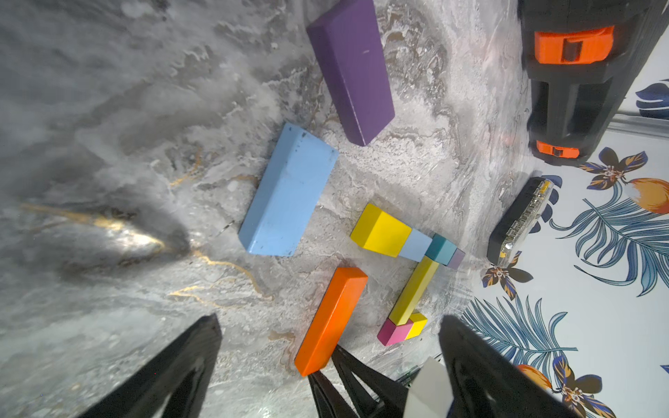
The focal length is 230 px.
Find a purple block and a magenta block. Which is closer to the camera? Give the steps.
Purple block: pixel (345, 38), depth ~ 10.0 cm
Magenta block: pixel (393, 333), depth ~ 29.4 cm
Compare the depths: 10.0 < 29.4
Closer: purple block
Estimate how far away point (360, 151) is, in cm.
15.4
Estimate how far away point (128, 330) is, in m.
0.104
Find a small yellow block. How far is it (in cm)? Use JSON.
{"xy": [416, 325], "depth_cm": 35.0}
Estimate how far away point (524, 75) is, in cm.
28.2
